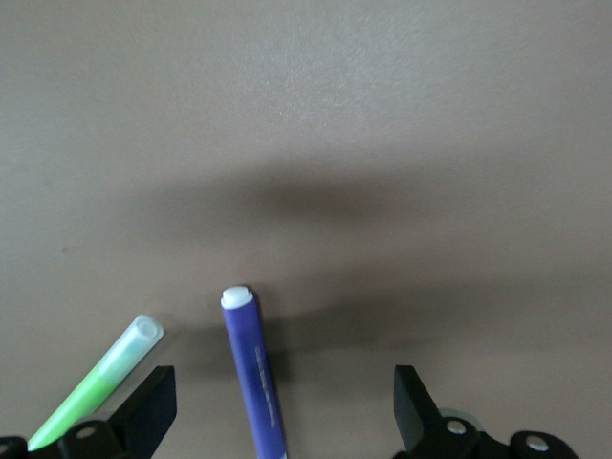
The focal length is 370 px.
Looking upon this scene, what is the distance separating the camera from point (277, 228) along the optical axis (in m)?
0.170

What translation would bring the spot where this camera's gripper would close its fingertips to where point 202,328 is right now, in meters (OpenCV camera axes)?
(-0.043, -0.015, 0.022)

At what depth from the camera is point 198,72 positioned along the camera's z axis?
155mm

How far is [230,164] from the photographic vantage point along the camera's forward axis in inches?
6.46

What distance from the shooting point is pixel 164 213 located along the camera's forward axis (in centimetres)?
17.1

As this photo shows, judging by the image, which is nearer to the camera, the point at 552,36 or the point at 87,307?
the point at 552,36

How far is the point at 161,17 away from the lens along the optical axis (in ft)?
0.492

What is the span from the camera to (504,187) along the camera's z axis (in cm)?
16.1

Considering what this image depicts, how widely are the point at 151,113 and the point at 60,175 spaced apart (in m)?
0.053

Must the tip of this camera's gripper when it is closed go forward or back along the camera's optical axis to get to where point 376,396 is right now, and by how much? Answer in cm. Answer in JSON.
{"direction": "forward", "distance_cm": 2.7}

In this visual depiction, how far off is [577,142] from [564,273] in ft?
0.192

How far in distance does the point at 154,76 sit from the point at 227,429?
181 mm

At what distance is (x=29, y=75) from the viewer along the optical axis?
158mm

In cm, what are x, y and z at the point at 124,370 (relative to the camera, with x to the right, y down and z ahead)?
(-9.4, 7.0, 18.8)

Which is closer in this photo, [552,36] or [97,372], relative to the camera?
[552,36]

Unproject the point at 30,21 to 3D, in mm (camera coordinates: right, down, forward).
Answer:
(-115, -88, 153)

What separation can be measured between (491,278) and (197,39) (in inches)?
6.56

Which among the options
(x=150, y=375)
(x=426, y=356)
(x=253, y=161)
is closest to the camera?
(x=150, y=375)

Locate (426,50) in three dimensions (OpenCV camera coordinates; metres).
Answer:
(0.048, -0.074, 0.149)

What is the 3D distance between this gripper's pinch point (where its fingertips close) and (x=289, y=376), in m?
0.029

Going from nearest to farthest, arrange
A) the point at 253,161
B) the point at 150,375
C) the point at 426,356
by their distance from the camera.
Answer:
the point at 150,375
the point at 253,161
the point at 426,356

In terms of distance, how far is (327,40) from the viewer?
0.490ft

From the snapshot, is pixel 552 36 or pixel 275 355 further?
pixel 275 355

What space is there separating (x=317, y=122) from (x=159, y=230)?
0.089 m

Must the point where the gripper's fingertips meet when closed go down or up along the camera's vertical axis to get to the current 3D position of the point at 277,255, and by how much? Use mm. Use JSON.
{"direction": "up", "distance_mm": 52}

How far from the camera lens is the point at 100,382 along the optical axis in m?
0.189

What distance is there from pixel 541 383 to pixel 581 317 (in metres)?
0.039
